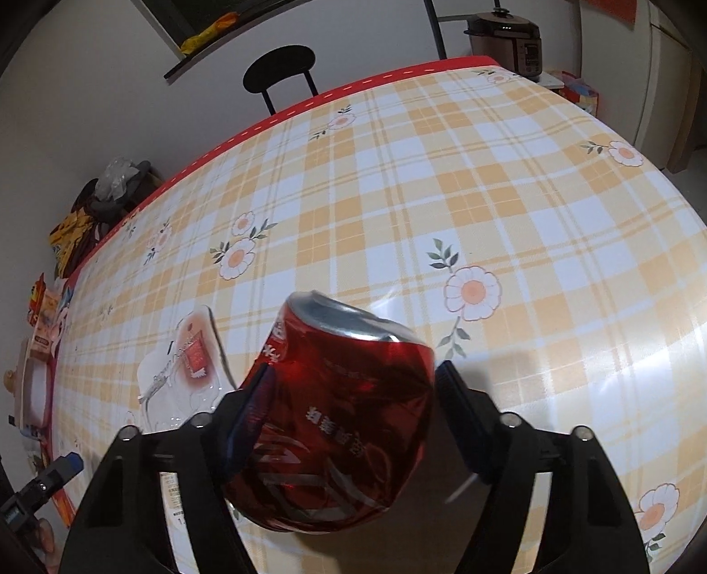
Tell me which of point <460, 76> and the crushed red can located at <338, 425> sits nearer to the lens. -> crushed red can located at <338, 425>
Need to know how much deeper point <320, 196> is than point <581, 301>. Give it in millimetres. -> 101
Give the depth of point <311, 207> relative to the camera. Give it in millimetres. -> 206
